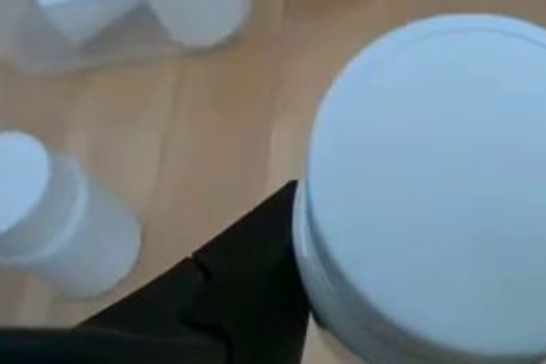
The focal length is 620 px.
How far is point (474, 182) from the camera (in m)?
0.061
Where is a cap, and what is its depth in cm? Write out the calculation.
Location: (487, 173)
Endpoints: (459, 363), (512, 20)
Size in the image = √((512 − 459)² + (363 − 20)²) = 347 px
Real size ≈ 3.6 cm
Distance = focal length × real size ÷ size in the image = 620 × 3.6 ÷ 347 = 6.4 cm
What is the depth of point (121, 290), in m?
0.240
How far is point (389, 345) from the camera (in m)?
0.064
